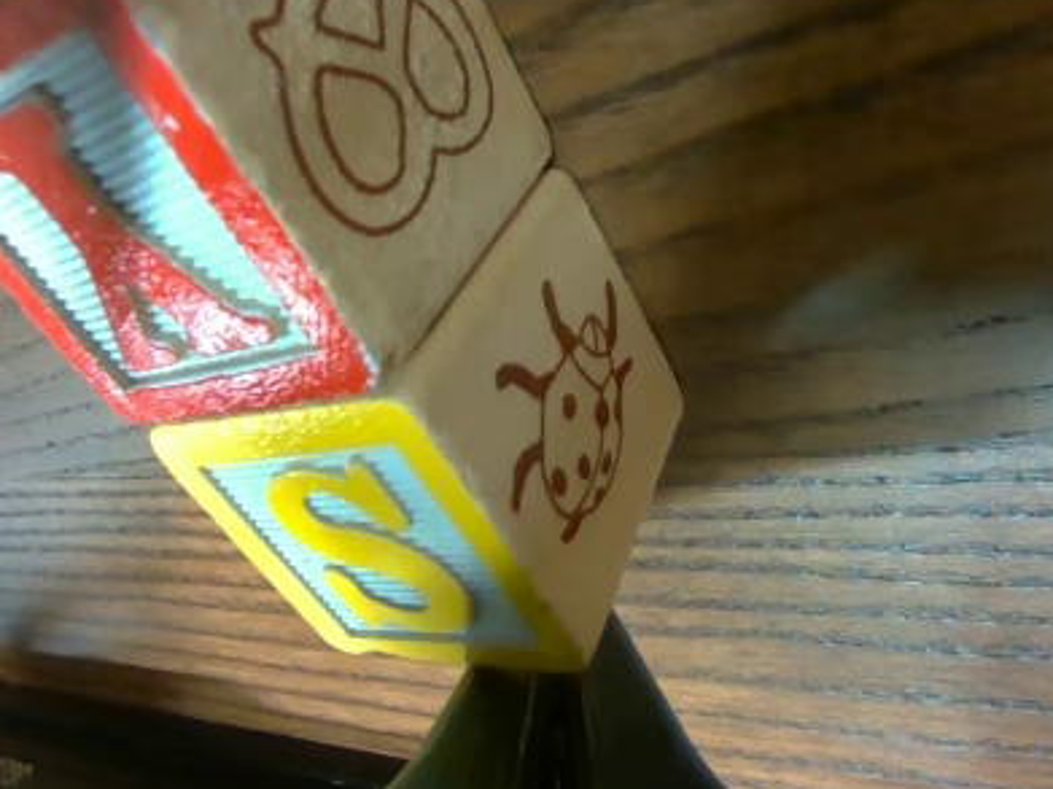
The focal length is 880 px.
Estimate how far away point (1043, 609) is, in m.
0.090
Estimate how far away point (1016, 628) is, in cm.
9.3
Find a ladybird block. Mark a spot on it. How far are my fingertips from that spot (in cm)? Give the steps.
Where the fingertips would meet: pixel (550, 634), depth: about 9.5 cm
Ladybird block: pixel (432, 504), depth: about 6.3 cm
Forward = object depth - fingertip depth = 6.3 - 9.5 = -3.2 cm
Right of the fingertips: about -0.8 cm
Down from the fingertips: about -2.1 cm
Total distance = sqrt(forward^2 + right^2 + down^2) = sqrt((-3.2)^2 + (-0.8)^2 + (-2.1)^2) = 3.9 cm
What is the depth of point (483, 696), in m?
0.068
